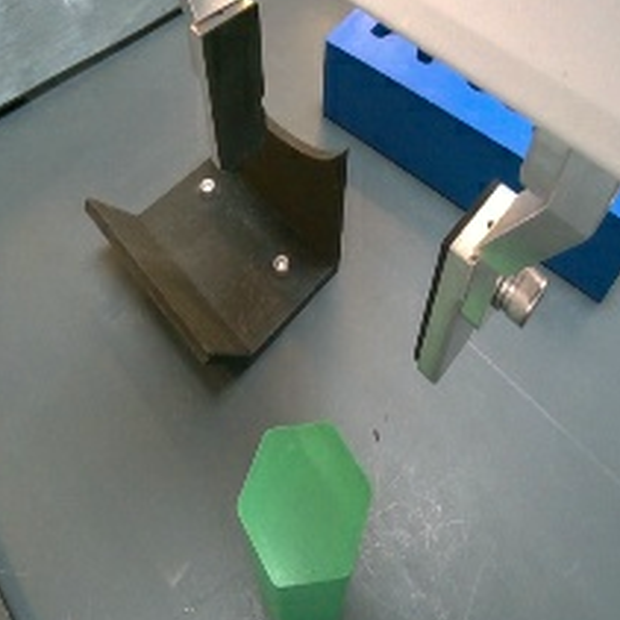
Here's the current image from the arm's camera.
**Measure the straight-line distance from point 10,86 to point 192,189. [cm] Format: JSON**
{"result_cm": 18.2}

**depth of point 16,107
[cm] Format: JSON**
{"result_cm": 37.8}

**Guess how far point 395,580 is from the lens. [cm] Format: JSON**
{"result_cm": 22.0}

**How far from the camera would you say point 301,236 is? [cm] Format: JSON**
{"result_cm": 30.6}

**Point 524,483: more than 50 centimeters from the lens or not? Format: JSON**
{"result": false}

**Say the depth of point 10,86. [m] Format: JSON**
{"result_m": 0.371}

